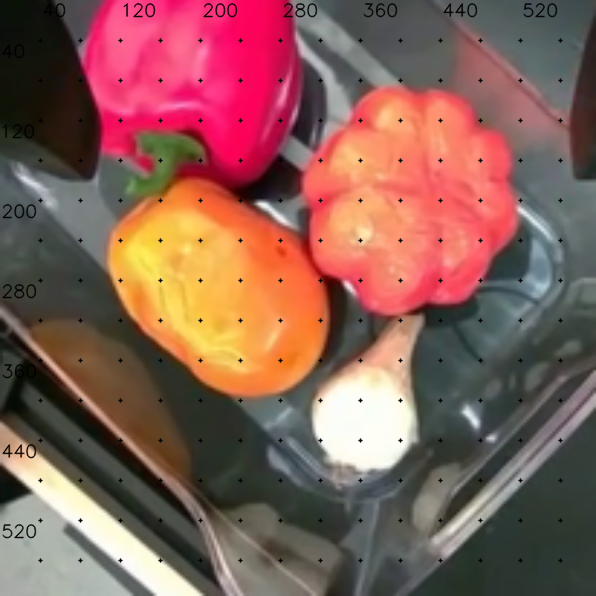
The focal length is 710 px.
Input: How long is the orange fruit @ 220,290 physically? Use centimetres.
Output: 8.6
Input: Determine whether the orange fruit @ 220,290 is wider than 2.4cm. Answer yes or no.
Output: yes
